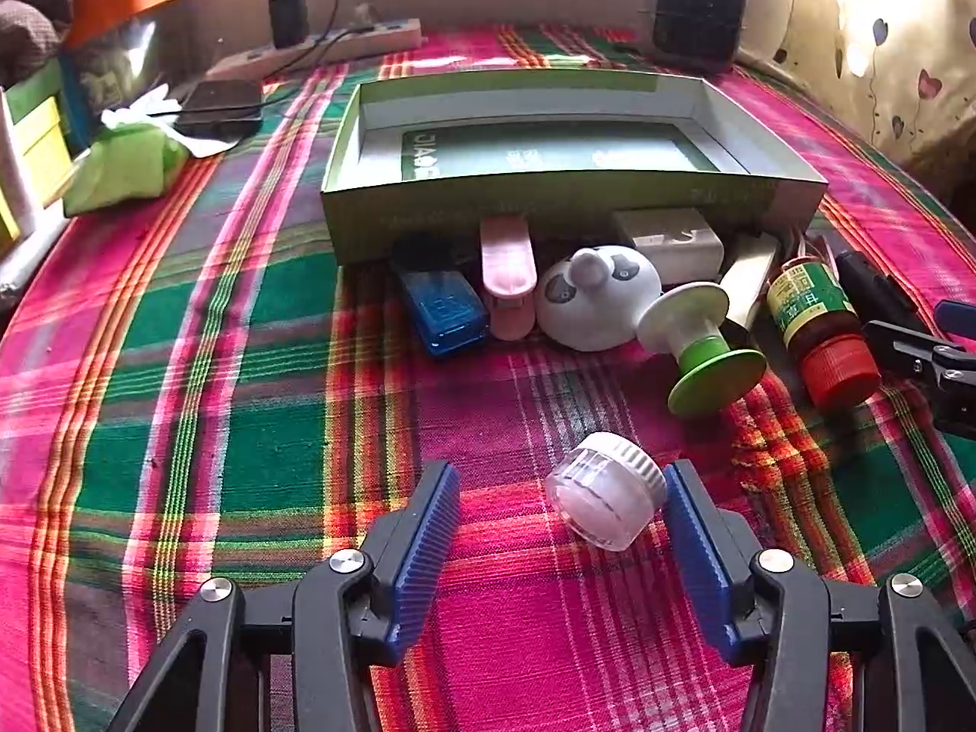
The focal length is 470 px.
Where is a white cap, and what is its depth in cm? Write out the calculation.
Position in the image: (626, 454)
Edge pixels: (592, 433), (665, 492)
Size in the image = √((665 − 592)² + (492 − 433)²) = 94 px
Physical size ≈ 2.3 cm
Depth = focal length × physical size ÷ size in the image = 470 × 2.3 ÷ 94 = 11.5 cm
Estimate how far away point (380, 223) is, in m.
0.16
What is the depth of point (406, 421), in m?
0.14
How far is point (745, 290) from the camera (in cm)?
17.5
